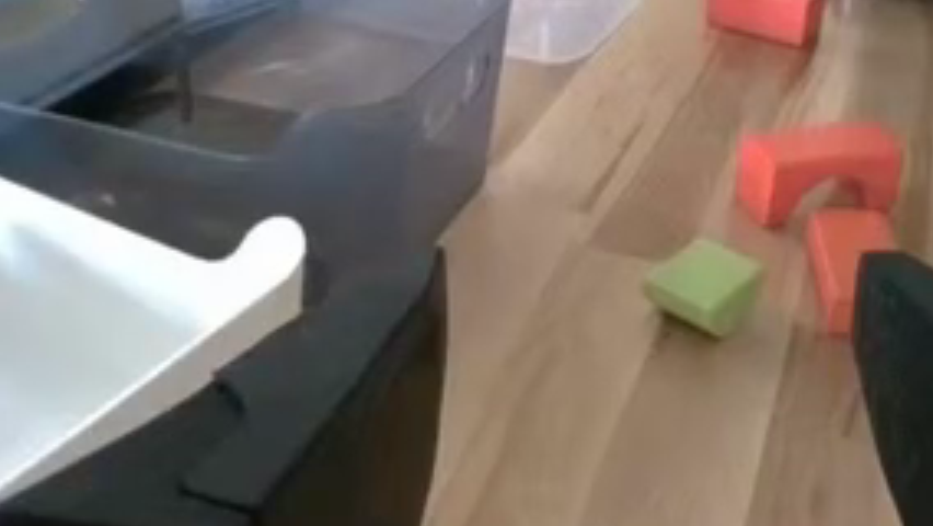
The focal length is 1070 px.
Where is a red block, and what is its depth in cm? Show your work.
Location: (809, 156)
Opposite edges: (738, 185), (901, 161)
Apparent span = √((901 − 738)² + (185 − 161)²) = 165 px
Real span ≈ 6.7 cm
Distance = focal length × real span / apparent span = 1070 × 6.7 / 165 = 43.4 cm
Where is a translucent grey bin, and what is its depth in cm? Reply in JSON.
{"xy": [211, 80], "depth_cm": 52.1}
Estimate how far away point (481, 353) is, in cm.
35.5
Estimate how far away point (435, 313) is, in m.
0.096
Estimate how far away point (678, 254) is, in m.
0.384
